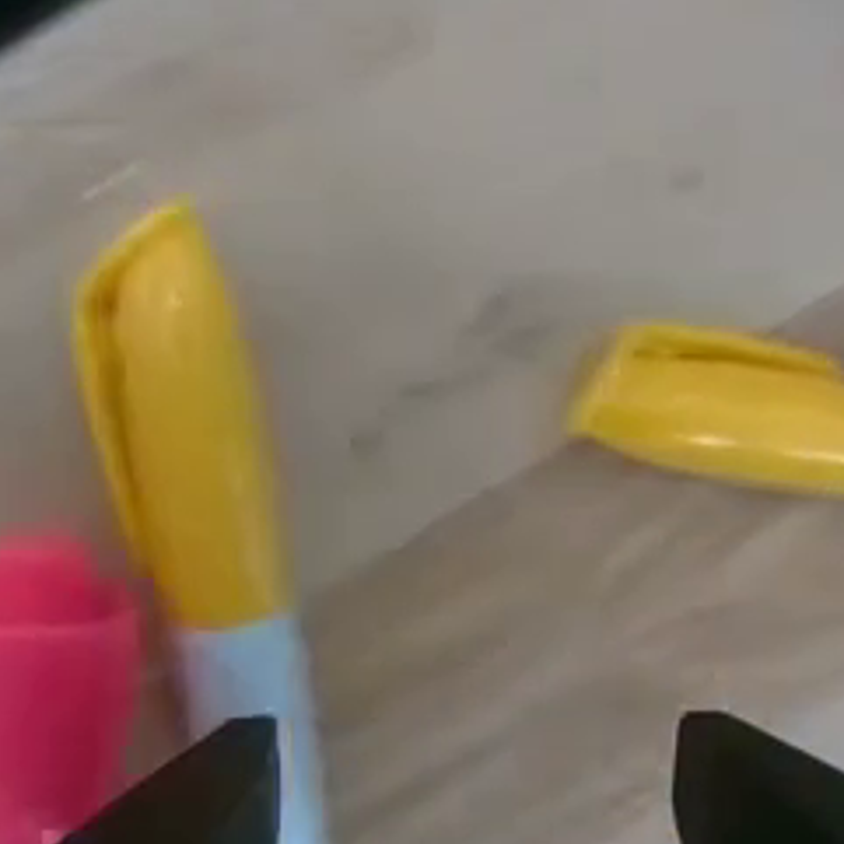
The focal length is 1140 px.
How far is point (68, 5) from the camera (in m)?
0.100
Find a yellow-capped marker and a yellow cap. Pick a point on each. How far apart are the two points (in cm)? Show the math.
Yellow-capped marker: pixel (740, 407), depth: about 11.8 cm
Yellow cap: pixel (162, 365), depth: about 10.1 cm
Offset across the image: about 5.7 cm
Depth offset = 11.8 - 10.1 = 1.7 cm
Straight-line distance = sqrt(offset across the image^2 + depth offset^2) = sqrt(5.7^2 + 1.7^2) = 5.9 cm
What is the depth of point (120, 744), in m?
0.109
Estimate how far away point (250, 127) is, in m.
0.107
